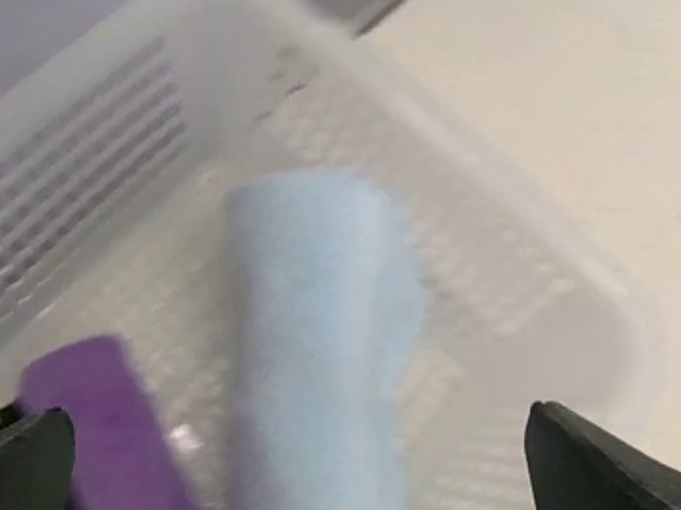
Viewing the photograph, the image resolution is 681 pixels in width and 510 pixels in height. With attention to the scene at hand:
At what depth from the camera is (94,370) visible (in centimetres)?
31.1

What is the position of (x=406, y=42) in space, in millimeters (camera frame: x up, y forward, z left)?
(125, 461, -39)

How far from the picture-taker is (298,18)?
32.5cm

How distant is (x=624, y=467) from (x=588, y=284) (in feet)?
0.722

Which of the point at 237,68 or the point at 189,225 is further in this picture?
the point at 189,225

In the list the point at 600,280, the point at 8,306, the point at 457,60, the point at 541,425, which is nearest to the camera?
the point at 541,425

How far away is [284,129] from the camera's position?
0.367 metres

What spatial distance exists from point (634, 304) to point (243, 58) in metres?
0.197

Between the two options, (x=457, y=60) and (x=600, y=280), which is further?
(x=457, y=60)

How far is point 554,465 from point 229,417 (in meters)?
0.255

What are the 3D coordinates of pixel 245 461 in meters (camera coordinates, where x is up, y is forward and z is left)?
(-0.084, 0.310, 0.039)

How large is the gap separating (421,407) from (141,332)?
141mm

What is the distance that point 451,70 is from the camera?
1.513ft

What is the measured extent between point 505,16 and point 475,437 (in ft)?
0.862

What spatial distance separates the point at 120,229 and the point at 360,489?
17.5 cm

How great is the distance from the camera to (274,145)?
1.237 ft

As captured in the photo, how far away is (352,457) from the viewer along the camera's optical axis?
11.74 inches

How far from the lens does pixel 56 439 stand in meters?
0.137

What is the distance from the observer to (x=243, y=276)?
0.331 metres

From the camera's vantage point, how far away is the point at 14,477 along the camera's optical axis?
0.118 m

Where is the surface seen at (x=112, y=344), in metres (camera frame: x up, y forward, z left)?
(-0.037, 0.319, 0.094)

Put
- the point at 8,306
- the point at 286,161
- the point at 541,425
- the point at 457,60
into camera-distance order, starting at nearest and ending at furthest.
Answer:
the point at 541,425 < the point at 8,306 < the point at 286,161 < the point at 457,60

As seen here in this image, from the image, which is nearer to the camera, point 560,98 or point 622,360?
point 622,360
